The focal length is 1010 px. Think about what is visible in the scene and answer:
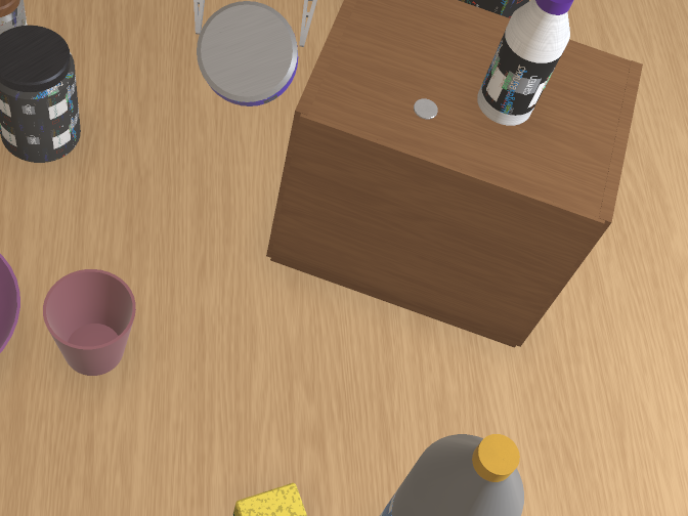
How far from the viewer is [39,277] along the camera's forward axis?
1058 mm

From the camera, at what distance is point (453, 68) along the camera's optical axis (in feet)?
3.137

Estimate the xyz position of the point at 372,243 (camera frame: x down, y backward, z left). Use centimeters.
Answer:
(-1.5, -102.7, -2.9)

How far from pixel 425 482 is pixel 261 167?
20.70 inches

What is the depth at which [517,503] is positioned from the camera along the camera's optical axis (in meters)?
0.756

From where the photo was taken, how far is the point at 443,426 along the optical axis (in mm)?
1049

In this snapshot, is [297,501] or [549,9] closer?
[549,9]

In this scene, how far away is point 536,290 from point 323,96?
292 millimetres

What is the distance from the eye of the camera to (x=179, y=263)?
1.094 m

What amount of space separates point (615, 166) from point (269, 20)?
1.122 feet

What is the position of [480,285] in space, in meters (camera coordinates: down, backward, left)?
(0.028, -1.030, -0.139)

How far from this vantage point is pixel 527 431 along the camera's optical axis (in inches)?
41.81

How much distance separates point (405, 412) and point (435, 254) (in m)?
0.171

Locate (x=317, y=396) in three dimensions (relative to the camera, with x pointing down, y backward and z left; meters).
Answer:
(0.143, -1.042, 0.027)

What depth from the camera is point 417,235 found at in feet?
3.258

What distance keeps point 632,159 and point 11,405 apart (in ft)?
2.610

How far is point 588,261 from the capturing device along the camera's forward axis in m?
1.186

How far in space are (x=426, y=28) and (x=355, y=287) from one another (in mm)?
293

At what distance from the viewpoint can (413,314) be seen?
1.110 meters
